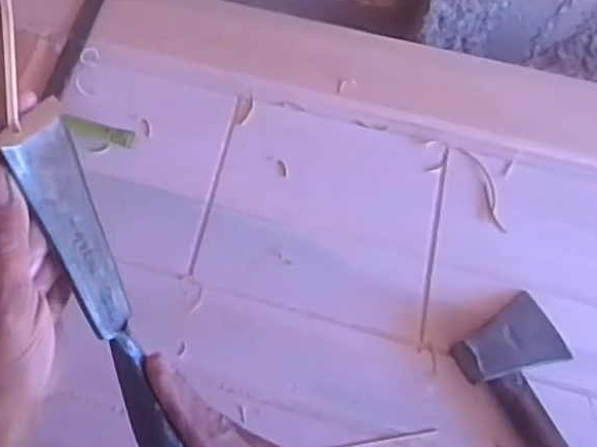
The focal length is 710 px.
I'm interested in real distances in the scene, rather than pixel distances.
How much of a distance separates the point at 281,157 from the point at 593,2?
0.522 meters

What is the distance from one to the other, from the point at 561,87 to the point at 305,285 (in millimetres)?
425

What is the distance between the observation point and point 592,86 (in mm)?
979

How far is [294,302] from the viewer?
82.3cm

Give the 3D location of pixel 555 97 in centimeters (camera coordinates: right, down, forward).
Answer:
(31.1, -16.3, 96.9)

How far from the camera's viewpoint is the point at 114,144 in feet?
2.778

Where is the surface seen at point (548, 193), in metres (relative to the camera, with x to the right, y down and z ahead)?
(0.281, -0.039, 0.914)

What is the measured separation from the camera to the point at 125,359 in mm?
348

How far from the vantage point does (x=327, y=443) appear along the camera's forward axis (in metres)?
0.774

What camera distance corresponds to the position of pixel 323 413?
784 mm

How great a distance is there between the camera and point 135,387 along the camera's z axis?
1.165 feet

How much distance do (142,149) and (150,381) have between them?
552 mm

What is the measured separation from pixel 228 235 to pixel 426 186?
246mm

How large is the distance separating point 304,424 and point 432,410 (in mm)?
133

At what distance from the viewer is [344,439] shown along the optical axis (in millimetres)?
777

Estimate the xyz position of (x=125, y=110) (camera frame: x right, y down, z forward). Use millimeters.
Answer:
(-224, -146, 880)

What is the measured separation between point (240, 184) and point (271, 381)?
23.4 centimetres

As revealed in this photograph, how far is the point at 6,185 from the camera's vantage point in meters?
0.282
